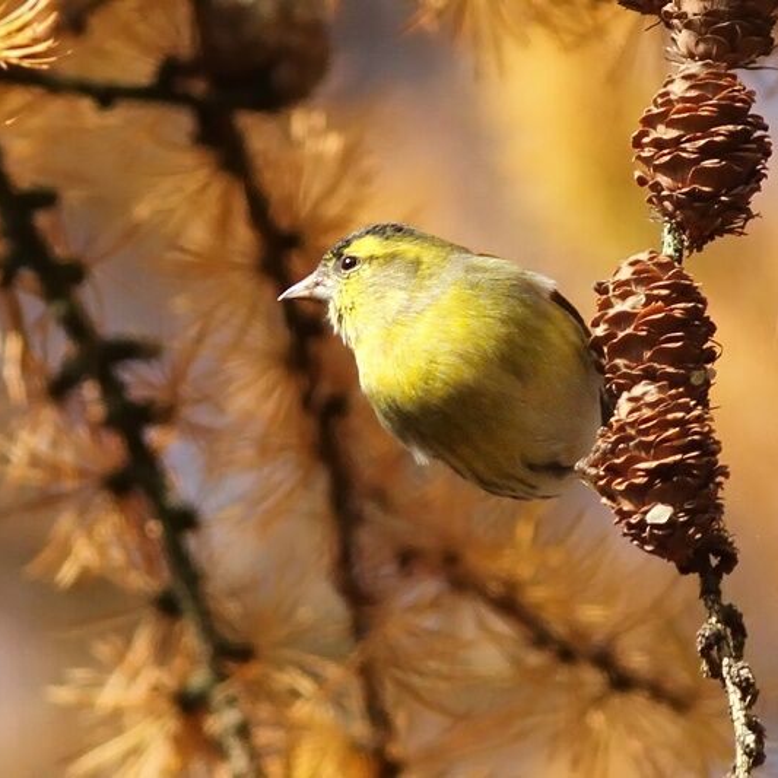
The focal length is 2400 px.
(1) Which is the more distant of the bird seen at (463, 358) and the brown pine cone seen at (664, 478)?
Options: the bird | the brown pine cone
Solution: the bird
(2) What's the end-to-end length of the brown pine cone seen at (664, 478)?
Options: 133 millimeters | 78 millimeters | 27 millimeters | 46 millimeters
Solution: 27 millimeters
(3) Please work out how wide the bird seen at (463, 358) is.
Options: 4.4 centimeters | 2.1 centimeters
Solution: 4.4 centimeters
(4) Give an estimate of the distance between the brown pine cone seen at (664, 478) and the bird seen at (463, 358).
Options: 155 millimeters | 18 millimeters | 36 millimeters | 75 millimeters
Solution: 155 millimeters
